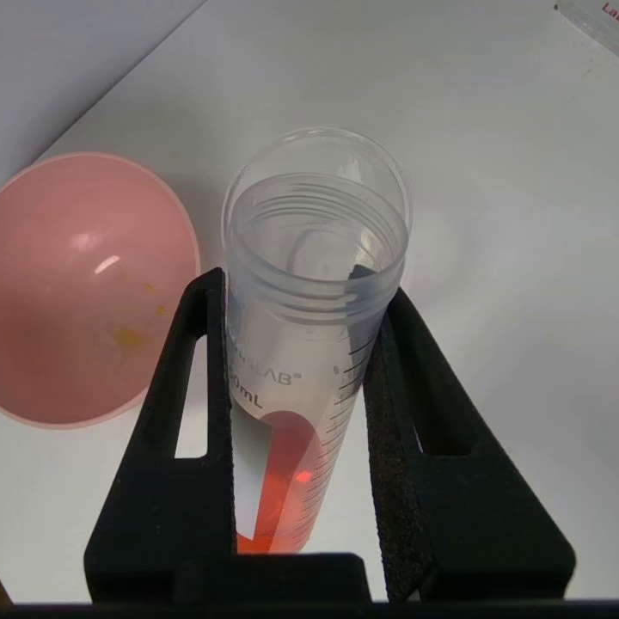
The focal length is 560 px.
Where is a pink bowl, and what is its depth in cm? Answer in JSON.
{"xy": [76, 263], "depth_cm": 36.1}
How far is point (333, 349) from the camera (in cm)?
10.4
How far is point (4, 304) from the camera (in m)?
0.34
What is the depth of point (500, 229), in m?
0.32
